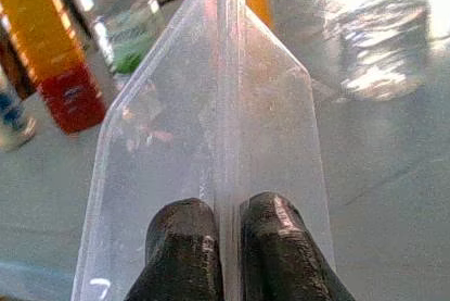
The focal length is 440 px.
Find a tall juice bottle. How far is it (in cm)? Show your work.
Location: (28, 3)
Endpoints: (10, 37), (66, 10)
Span in pixels = sqrt((66 - 10)^2 + (37 - 10)^2) = 62 px
Actual span: about 5.6 cm
Depth = focal length * actual span / span in pixels = 440 * 5.6 / 62 = 39.7 cm
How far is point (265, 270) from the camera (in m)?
0.070
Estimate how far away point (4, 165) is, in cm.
43.3
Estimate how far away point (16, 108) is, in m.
0.456
